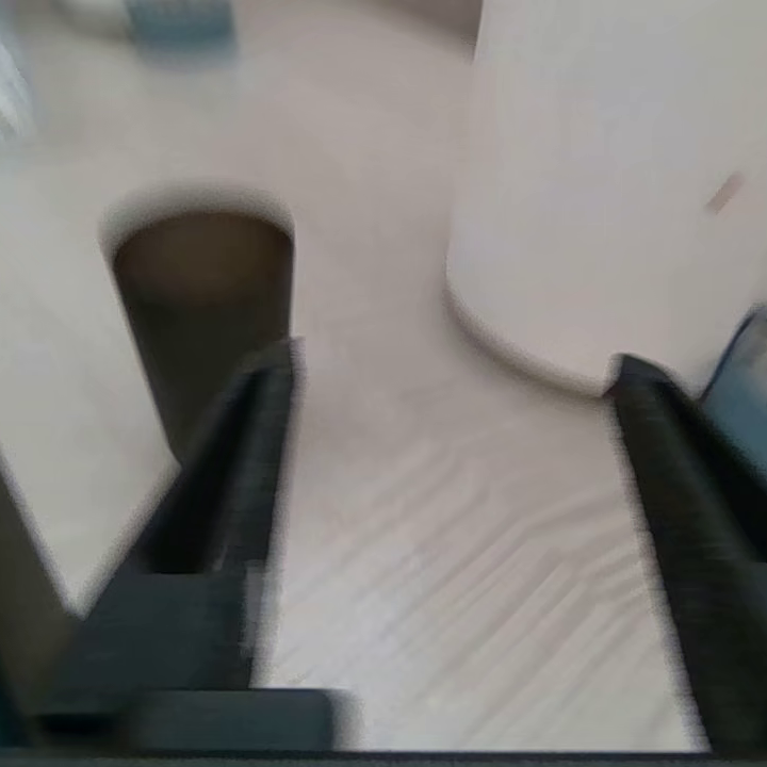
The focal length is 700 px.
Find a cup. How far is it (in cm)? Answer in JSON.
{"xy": [206, 309], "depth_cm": 29.1}
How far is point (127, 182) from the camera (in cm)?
60.0
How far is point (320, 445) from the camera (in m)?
0.381
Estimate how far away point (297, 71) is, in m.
0.819
